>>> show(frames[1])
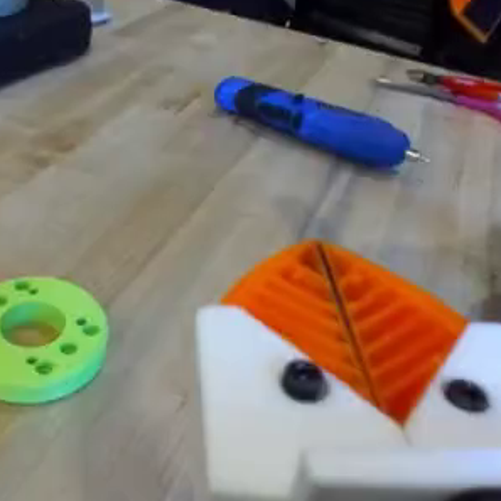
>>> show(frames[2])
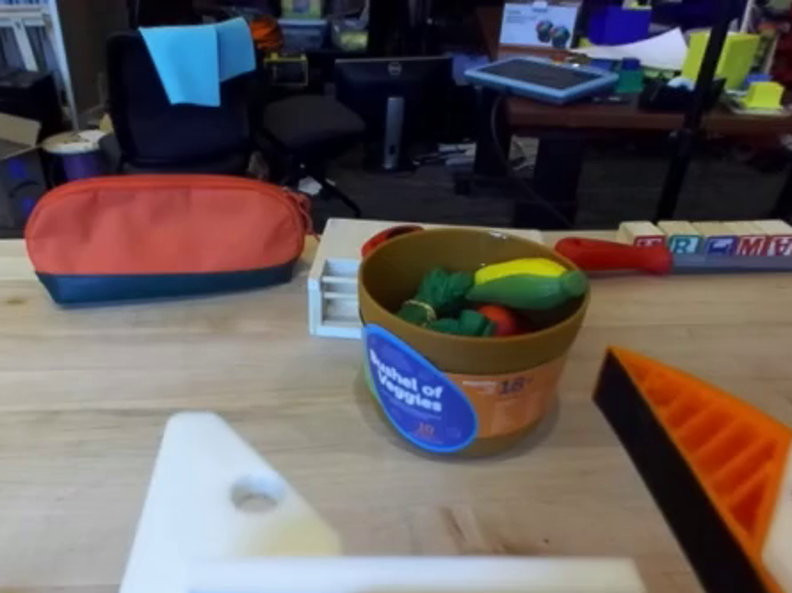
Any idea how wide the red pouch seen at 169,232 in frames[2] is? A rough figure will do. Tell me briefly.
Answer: 105 mm
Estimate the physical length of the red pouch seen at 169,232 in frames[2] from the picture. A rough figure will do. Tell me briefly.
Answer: around 244 mm
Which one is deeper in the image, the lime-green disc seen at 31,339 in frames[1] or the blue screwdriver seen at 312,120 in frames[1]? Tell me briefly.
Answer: Farther: the blue screwdriver
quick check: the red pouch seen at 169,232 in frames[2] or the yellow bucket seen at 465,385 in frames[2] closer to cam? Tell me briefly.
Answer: The yellow bucket is nearer the lens.
